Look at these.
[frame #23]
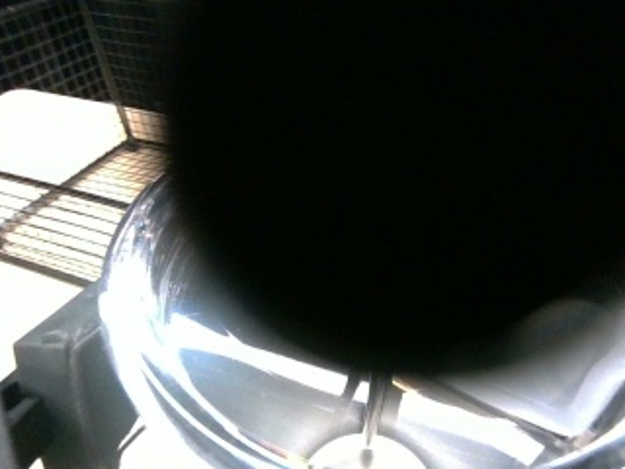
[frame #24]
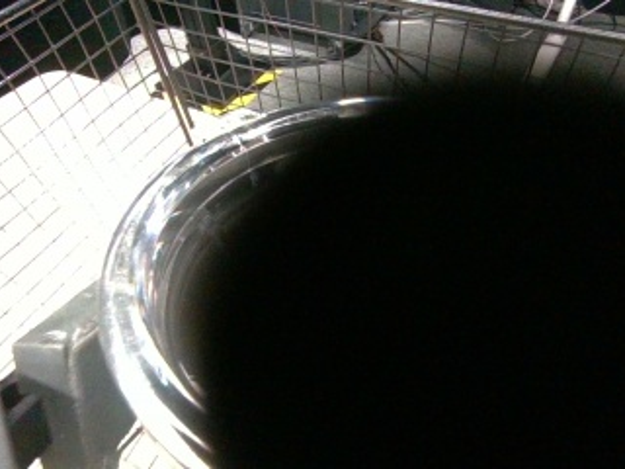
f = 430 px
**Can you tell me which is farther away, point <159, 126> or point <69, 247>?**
point <159, 126>

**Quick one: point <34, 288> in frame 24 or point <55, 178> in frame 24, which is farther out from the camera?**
point <55, 178> in frame 24

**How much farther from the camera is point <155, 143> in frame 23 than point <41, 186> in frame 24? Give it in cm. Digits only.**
17.1

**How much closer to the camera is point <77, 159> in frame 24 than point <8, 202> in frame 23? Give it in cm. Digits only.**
7.0

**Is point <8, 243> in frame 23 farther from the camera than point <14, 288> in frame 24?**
Yep

